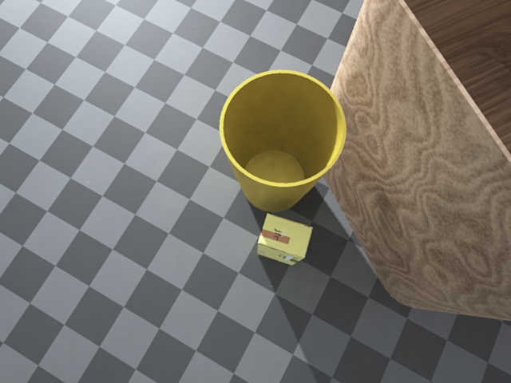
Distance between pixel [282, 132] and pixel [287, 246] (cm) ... 10.2
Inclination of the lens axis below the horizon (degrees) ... 75
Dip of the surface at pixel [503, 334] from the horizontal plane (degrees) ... 0
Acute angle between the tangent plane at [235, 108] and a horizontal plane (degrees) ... 87
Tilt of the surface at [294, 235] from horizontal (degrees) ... 0
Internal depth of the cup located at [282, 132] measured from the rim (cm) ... 10.6
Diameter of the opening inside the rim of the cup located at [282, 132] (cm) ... 6.8
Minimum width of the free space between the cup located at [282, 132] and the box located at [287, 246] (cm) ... 1.1
